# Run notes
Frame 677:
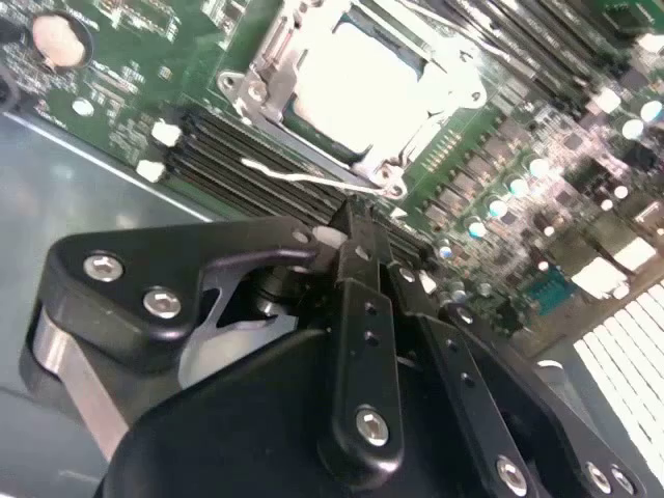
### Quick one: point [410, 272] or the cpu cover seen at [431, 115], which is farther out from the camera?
The cpu cover seen at [431, 115].

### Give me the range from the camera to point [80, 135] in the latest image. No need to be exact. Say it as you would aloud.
One hundred ninety-seven millimetres.

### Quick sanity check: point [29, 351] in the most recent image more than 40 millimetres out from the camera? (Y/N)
Y.

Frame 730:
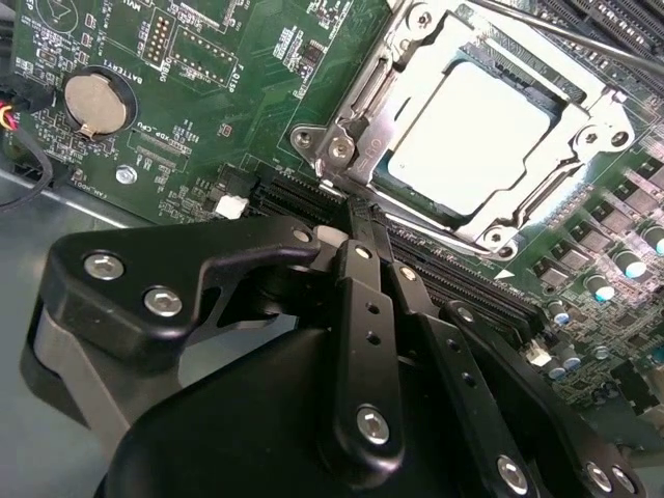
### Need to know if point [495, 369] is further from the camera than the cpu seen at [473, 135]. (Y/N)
N.

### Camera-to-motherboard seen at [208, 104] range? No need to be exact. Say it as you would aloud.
One hundred forty millimetres.

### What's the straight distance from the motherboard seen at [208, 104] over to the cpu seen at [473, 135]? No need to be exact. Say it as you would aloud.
Ninety millimetres.

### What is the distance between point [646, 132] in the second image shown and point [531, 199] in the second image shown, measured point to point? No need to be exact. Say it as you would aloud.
Forty-two millimetres.

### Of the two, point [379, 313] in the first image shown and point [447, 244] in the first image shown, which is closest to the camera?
Point [379, 313] in the first image shown.

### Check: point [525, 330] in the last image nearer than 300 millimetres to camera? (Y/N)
Y.

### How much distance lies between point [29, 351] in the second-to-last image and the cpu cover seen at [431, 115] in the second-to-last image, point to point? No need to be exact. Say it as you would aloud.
One hundred seventy-one millimetres.

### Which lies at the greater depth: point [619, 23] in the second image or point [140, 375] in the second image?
Point [619, 23] in the second image.

